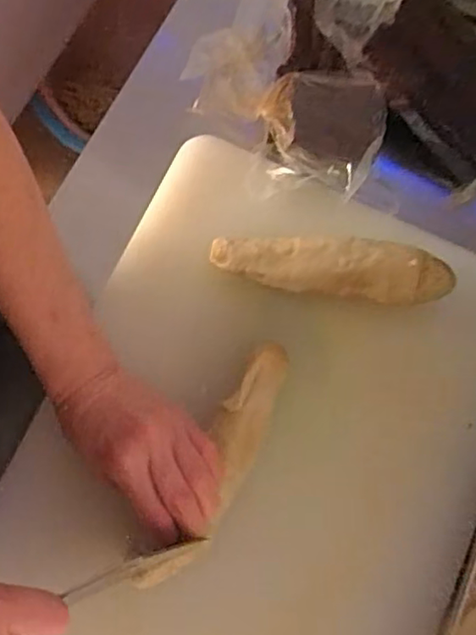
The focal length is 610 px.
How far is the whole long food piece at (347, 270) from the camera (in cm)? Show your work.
Endpoints: (210, 248), (456, 282)
Actual size ~ 18.1 cm
Size in the image = sqrt((456 - 210)**2 + (282 - 248)**2) = 248 px
Distance = focal length * actual size / size in the image = 610 * 18.1 / 248 = 44.5 cm
